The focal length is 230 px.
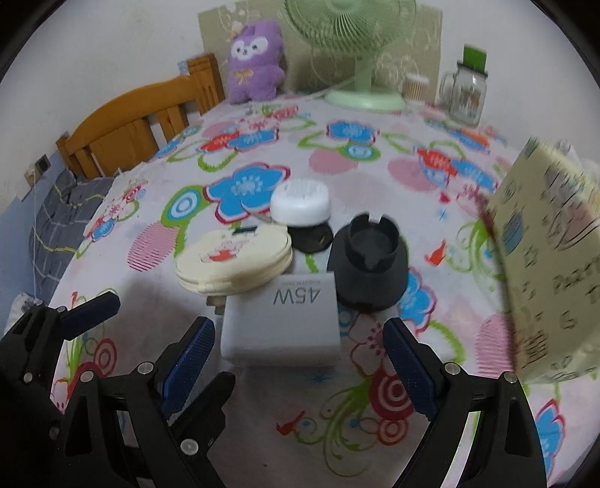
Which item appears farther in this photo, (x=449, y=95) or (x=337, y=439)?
(x=449, y=95)

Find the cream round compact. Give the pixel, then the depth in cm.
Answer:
(232,262), 11.9 cm

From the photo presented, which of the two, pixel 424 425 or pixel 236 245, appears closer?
pixel 424 425

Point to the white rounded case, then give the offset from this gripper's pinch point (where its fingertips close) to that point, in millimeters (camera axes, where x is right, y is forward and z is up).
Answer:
(300, 202), offset (0, 25, 73)

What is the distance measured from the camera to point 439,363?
70 millimetres

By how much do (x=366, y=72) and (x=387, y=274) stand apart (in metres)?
0.426

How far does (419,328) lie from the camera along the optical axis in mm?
119

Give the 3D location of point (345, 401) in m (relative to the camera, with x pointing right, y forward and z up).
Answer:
(0.024, 0.100, -0.074)

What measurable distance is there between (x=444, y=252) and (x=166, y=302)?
0.678 ft

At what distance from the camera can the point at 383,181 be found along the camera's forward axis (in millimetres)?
204

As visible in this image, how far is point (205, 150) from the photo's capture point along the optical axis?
11.14 inches

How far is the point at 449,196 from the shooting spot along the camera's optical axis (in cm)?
18.8

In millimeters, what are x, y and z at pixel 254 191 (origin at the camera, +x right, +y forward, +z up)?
(-40, 207, 61)

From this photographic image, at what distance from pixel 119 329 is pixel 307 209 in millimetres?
168

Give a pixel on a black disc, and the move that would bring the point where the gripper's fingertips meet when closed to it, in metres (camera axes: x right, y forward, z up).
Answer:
(311, 236), offset (0.008, 0.033, 0.051)

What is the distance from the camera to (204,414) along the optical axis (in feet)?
0.250

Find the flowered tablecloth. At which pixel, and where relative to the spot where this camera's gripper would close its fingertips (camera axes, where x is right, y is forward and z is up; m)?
[374, 172], offset (0.076, 0.084, 0.121)

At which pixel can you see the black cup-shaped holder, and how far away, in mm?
(369,262), 138 mm

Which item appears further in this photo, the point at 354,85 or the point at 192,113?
the point at 192,113

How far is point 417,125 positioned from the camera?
30.4 centimetres

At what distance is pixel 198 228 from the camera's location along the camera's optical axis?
0.184m

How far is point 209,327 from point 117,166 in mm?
973
